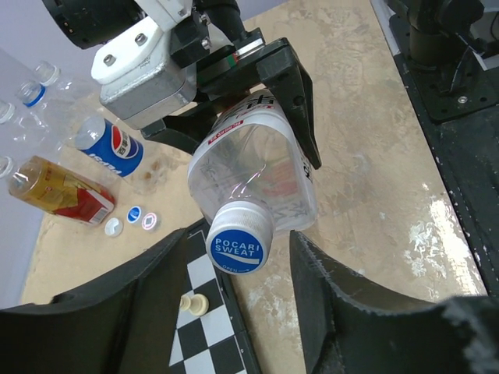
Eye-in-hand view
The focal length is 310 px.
> If the picture were mirrored top-to-bottom, would the white pawn then sit nearer the top edge than the bottle at pixel (x=257, y=164)?
yes
> In the camera image, does the white pawn fail to be on the gripper's right?
yes
> With only the camera's flash lighting them and equally reflective surfaces, which should I tell someone will look dimmer, the bottle at pixel (x=257, y=164) or the white pawn?
the white pawn
> Which side of the white pawn do I put my fingers on to slide it closer to the gripper, right or left, in the camera view?
left
